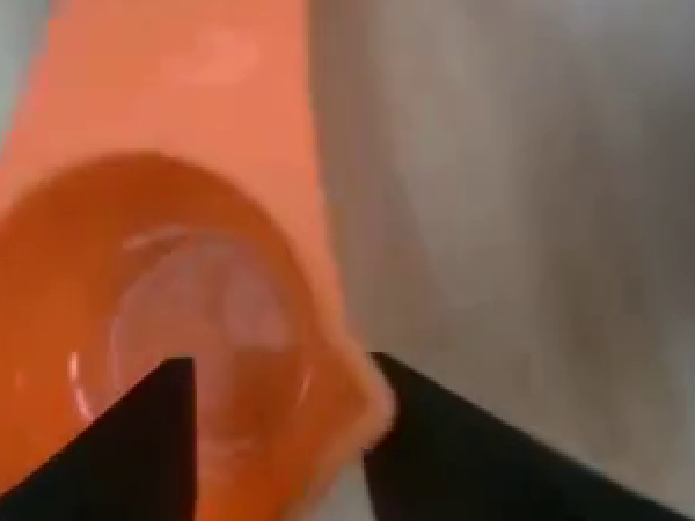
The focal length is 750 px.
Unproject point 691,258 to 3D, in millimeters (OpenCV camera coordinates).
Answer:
(46, 0, 114)

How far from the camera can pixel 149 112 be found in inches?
3.64

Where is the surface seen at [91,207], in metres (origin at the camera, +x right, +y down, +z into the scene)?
(-0.035, -0.007, 0.099)

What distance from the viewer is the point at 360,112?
0.391 feet

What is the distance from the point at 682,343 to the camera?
11.4 cm

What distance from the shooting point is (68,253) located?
103mm

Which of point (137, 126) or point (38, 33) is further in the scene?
point (38, 33)

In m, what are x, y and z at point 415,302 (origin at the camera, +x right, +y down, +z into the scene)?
(0.010, 0.006, 0.120)

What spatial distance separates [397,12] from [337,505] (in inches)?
3.08

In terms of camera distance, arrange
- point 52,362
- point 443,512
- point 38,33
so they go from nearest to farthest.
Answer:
point 443,512, point 52,362, point 38,33

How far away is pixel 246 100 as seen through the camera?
0.092 meters

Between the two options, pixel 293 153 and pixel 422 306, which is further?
pixel 422 306

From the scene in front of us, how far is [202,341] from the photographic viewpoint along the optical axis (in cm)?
10.9

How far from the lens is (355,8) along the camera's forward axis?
0.119 meters

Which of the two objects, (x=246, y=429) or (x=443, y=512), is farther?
(x=246, y=429)

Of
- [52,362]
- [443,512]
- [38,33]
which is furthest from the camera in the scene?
[38,33]

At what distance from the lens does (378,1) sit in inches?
4.64

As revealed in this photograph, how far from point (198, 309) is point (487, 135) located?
1.97 inches

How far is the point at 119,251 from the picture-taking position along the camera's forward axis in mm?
107

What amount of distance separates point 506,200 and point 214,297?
0.149 feet

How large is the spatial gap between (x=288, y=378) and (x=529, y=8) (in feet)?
0.210
